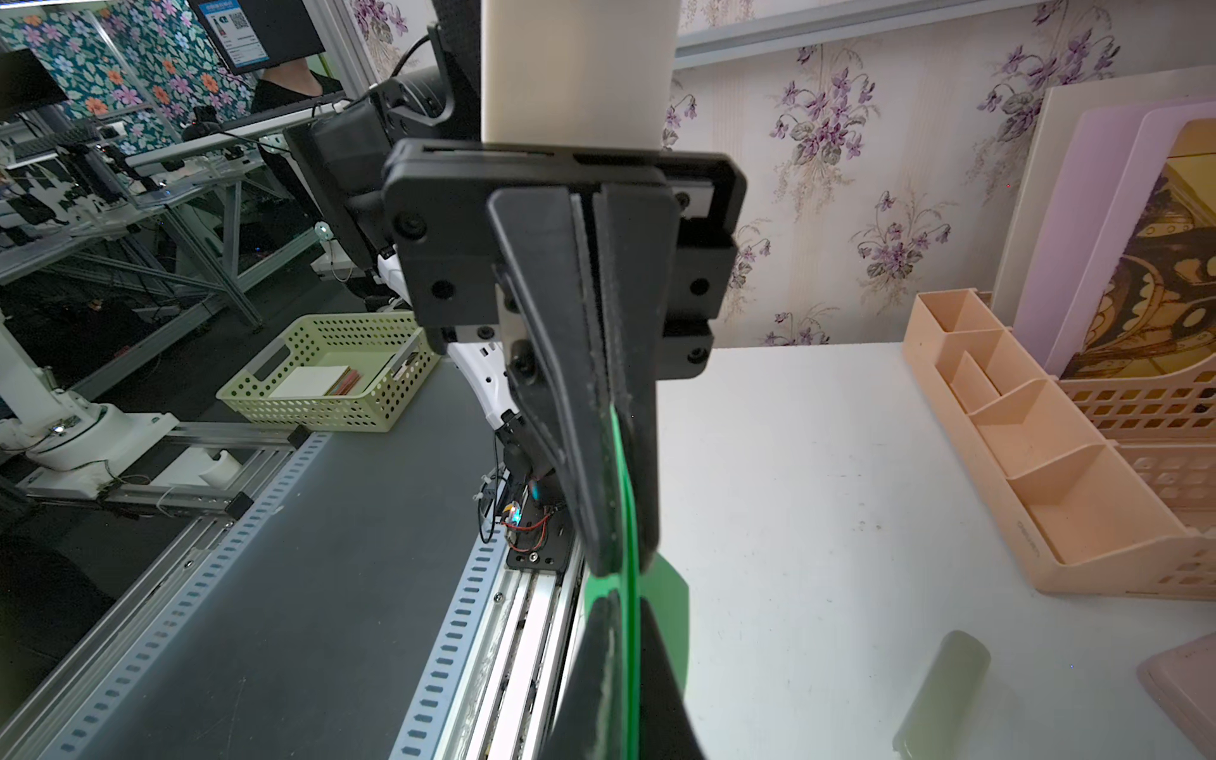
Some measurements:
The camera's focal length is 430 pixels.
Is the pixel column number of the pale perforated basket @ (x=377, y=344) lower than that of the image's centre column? Yes.
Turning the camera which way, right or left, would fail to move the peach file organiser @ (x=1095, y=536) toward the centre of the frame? Left.
